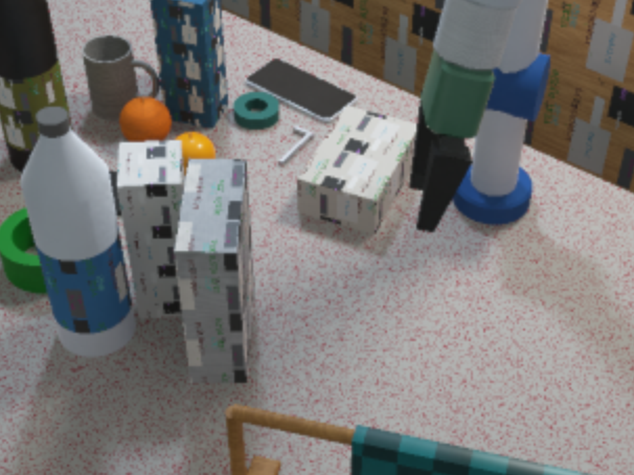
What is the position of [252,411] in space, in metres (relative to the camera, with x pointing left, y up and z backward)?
(0.058, -0.156, -1.016)

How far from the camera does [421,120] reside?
103.0 centimetres

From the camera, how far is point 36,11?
55.46 inches

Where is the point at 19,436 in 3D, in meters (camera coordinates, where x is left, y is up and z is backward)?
(0.318, -0.214, -1.241)

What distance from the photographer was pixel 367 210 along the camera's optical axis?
1.447 metres

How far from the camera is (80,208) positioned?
117.1cm

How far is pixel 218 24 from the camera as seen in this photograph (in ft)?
5.125

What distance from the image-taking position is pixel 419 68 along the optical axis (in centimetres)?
187.3

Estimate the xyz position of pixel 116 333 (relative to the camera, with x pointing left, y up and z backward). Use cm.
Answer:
(22.7, -11.0, -131.1)

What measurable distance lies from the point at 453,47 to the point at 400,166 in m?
0.577

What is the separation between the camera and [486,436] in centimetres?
123.3

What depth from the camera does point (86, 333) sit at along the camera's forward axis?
1.294 meters

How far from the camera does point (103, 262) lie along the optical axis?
123.4 centimetres
